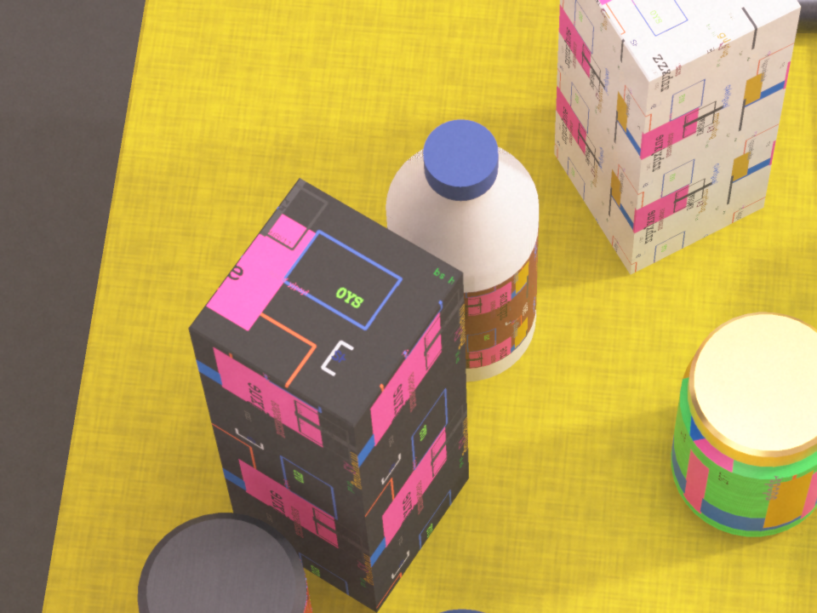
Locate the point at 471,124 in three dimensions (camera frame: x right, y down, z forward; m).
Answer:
(0.025, -0.073, 1.166)

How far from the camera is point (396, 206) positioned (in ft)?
3.932

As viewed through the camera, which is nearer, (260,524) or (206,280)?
(260,524)

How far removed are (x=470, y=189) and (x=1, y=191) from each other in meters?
1.042

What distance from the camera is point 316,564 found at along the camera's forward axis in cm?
124.4

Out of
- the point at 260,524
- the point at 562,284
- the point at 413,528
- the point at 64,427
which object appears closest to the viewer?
the point at 260,524

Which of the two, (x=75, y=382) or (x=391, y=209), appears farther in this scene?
(x=75, y=382)

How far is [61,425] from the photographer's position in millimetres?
2070

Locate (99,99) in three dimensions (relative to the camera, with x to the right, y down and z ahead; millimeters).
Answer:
(-231, -155, 2176)

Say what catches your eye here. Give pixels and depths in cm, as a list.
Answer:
- jar (750, 426): 117.9 cm
- box (339, 389): 106.1 cm

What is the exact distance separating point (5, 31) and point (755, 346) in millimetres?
1126

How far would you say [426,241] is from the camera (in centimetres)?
118.8

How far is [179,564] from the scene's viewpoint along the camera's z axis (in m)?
1.135

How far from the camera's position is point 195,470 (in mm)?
1281

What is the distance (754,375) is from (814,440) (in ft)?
0.119

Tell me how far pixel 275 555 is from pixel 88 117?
3.538 feet

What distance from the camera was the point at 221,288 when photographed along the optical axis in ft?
3.539

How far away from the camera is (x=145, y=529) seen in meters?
1.271
